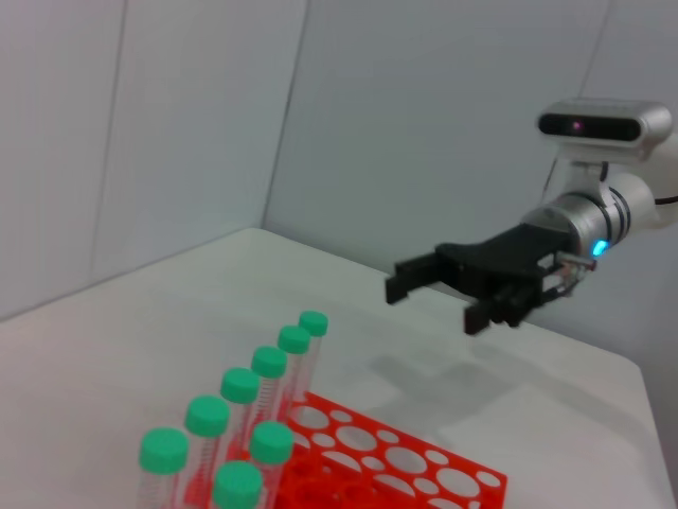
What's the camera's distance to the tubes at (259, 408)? 37.8 cm.
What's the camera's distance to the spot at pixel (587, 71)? 84.3 cm.
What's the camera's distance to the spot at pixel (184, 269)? 77.4 cm.
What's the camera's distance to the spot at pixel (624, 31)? 82.0 cm.
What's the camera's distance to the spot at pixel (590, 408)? 69.7 cm.
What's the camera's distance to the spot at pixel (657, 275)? 87.4 cm.
